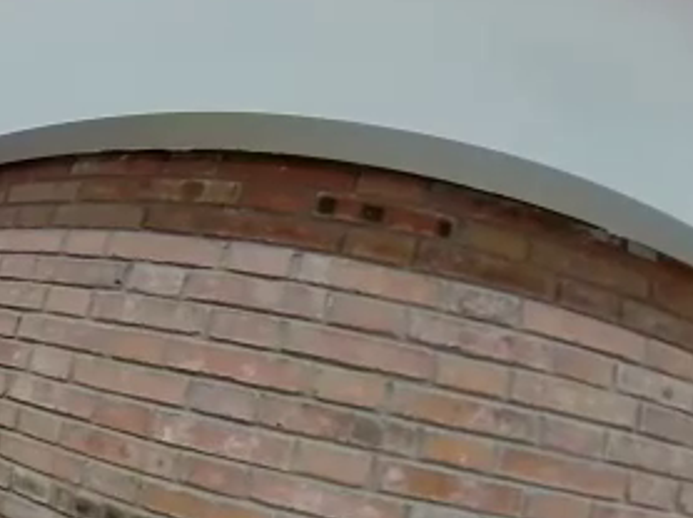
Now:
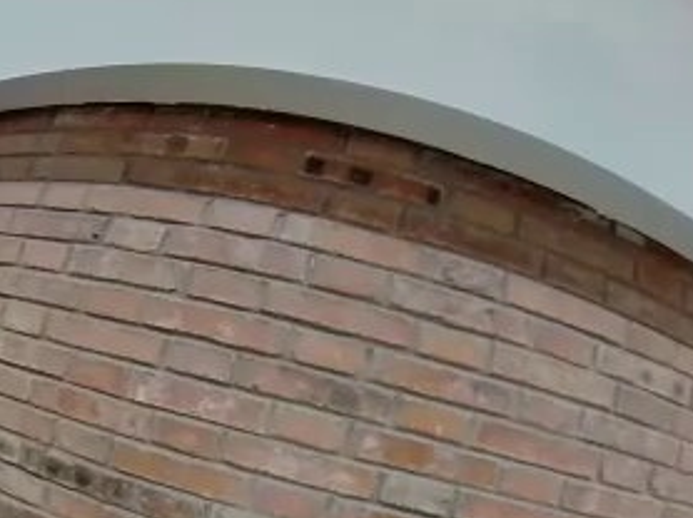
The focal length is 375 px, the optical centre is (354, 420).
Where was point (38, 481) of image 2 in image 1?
out of view
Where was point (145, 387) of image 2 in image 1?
[171, 427]
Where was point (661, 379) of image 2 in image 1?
[683, 394]
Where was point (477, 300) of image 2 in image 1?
[494, 328]
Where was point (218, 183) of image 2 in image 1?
[234, 226]
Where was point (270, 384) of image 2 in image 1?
[293, 422]
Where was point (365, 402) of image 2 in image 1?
[387, 435]
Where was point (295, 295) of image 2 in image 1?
[314, 333]
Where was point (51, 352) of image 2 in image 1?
[78, 395]
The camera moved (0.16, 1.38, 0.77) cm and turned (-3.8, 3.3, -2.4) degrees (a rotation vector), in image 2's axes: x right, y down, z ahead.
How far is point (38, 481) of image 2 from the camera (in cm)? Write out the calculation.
Same point in image 1: out of view, so can't triangulate
Estimated depth ≈ 55.5 cm
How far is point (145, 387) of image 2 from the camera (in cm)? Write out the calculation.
Same point in image 1: (171, 427)
Lens distortion: too large to triangulate
Estimated depth ≈ 55.2 cm
